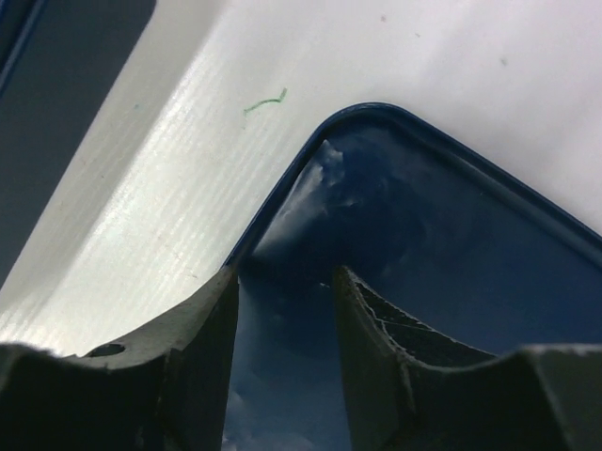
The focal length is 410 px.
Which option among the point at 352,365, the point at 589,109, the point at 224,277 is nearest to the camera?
the point at 352,365

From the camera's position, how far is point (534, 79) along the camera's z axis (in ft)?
0.47

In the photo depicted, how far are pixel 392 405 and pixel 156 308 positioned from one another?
0.410 feet

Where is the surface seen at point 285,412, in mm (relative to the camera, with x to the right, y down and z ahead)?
(-7, 80, 171)

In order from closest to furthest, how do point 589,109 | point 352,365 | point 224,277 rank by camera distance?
point 352,365 < point 224,277 < point 589,109

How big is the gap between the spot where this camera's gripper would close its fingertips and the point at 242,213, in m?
0.03

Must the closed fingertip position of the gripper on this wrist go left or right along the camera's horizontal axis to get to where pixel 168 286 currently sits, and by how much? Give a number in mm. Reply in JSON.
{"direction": "left", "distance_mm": 47}

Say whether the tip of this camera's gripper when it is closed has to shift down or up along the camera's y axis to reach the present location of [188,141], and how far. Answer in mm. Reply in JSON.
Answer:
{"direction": "up", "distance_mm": 48}

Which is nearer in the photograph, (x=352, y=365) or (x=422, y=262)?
(x=352, y=365)

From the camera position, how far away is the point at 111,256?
0.16 m

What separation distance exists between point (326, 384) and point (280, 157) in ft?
0.31

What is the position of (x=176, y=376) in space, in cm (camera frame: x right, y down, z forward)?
(-2.0, 2.4, 6.3)

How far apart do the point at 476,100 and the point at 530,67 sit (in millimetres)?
21

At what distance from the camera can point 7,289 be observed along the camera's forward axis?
161 mm

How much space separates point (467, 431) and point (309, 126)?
11.9 centimetres

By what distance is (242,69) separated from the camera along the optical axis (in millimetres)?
143

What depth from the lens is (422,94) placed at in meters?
0.14

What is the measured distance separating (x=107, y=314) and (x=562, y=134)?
0.615 feet

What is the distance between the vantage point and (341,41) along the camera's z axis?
141mm

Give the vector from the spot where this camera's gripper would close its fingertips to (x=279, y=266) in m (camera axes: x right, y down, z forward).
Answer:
(-0.002, -0.002, 0.008)

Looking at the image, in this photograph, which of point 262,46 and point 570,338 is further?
point 570,338

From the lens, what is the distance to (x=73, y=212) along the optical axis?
15.4cm

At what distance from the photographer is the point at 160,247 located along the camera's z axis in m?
0.16

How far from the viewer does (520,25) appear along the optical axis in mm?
140

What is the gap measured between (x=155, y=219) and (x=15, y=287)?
2.63 inches

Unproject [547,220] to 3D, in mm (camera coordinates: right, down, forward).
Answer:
(92, -2, 154)

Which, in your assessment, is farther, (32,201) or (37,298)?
(37,298)
